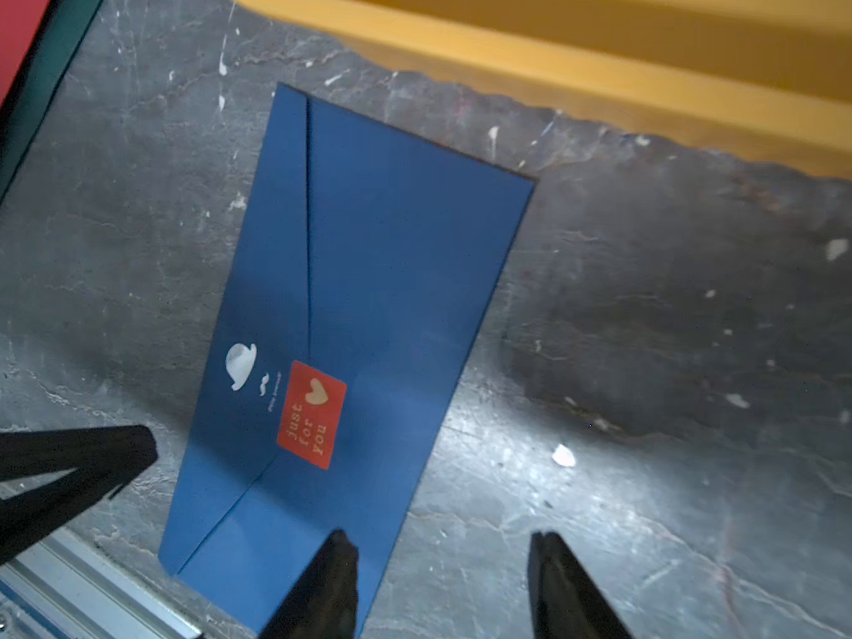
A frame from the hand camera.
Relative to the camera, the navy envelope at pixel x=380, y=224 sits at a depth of 16.0 cm.
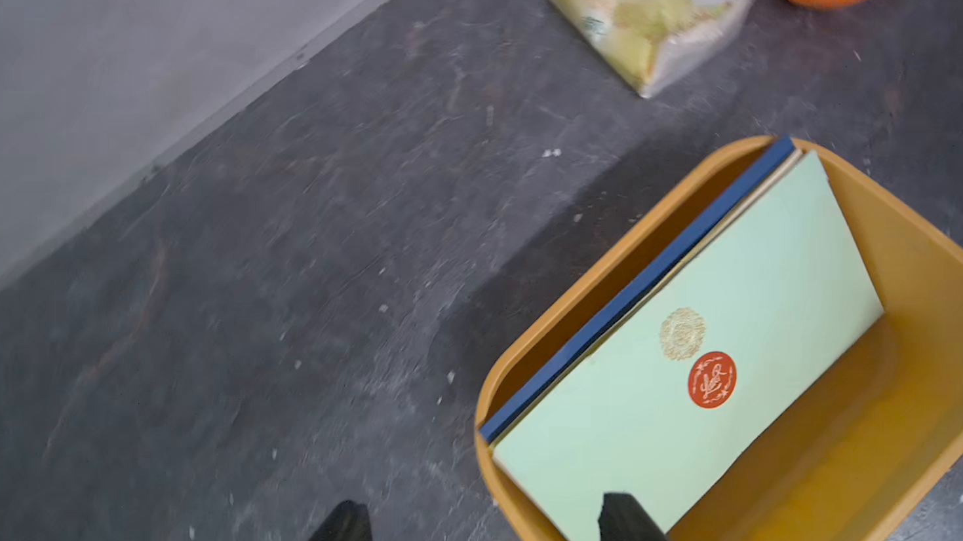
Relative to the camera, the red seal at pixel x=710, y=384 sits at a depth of 23.6 cm.
